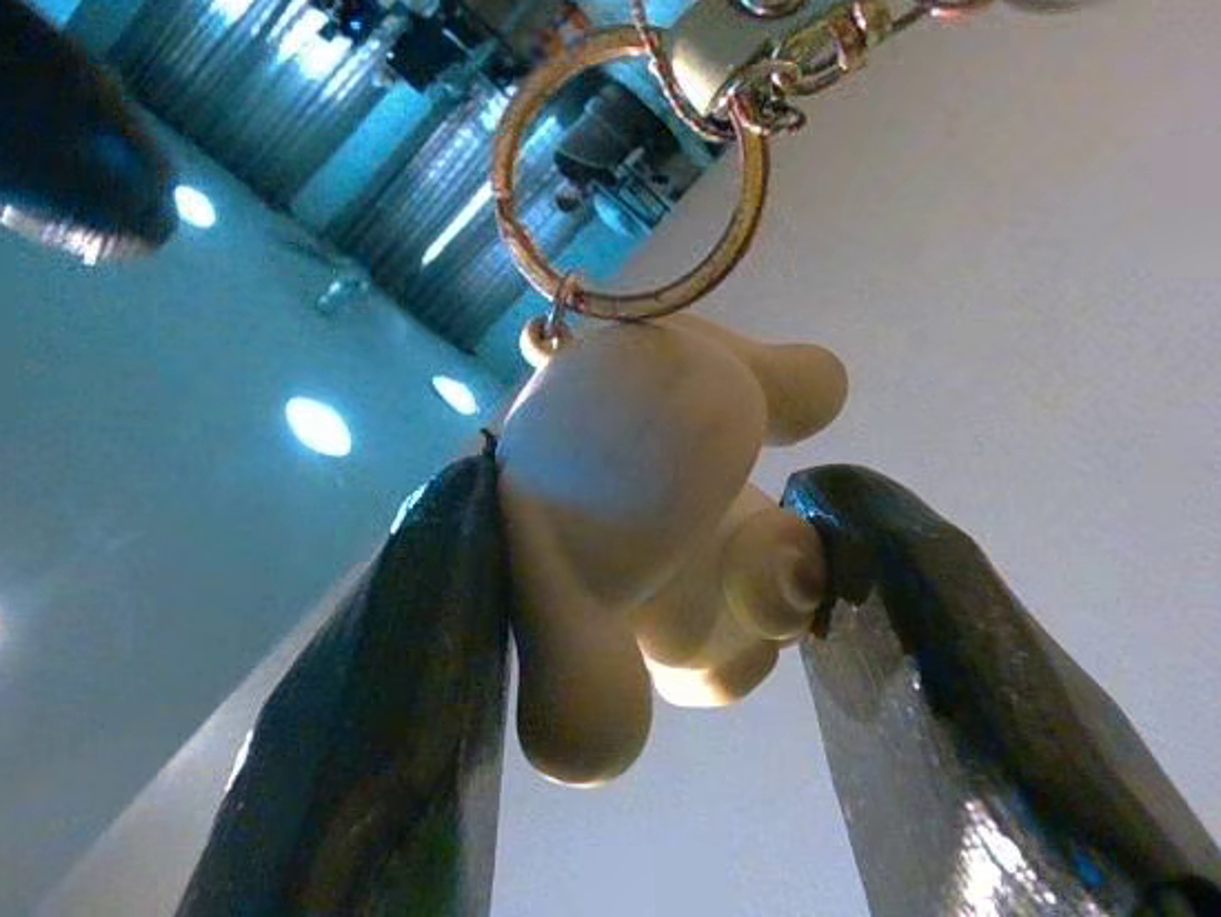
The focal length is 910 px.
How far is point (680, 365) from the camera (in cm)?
9.2
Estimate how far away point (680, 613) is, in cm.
8.9
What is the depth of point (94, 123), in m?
0.137
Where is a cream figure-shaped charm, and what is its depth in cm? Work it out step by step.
Position in the image: (656, 562)
Endpoints: (634, 760), (684, 316)
Apparent span = √((684 - 634)² + (760 - 316)²) = 447 px
Actual span ≈ 4.4 cm
Distance from the camera = focal length × actual span / apparent span = 910 × 4.4 / 447 = 9.0 cm
